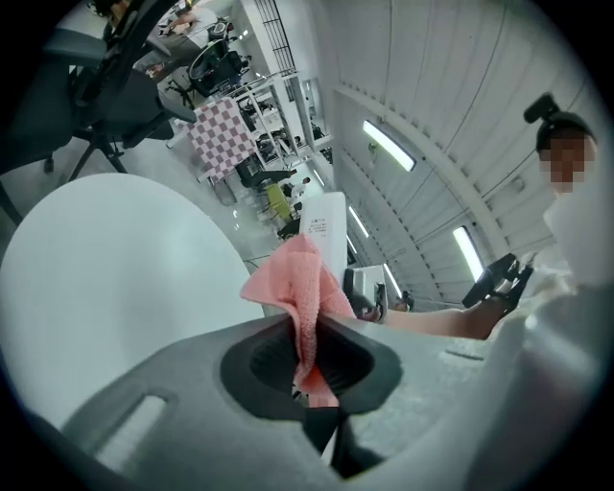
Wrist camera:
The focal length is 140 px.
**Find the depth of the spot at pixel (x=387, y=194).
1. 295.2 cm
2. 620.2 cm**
1.

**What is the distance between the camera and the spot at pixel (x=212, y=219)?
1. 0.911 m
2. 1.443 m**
2.

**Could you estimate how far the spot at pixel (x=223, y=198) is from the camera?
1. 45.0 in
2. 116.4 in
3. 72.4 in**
3.

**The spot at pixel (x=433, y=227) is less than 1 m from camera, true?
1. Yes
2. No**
2.

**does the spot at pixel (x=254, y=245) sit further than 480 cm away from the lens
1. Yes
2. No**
2.

